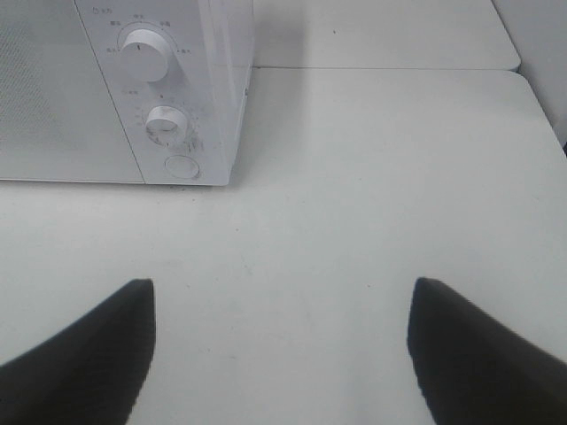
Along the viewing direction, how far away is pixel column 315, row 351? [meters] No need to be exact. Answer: It's about 0.38 m away.
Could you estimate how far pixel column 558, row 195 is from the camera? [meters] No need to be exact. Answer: Estimated at 0.49 m.
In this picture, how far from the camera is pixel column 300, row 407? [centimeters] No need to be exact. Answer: Estimated at 35 cm.
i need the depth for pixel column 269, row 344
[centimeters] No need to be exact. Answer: Pixel column 269, row 344 sits about 39 cm away.
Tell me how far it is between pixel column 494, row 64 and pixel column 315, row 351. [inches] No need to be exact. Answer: That's roughly 20 in.
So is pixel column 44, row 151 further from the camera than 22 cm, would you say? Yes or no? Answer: Yes
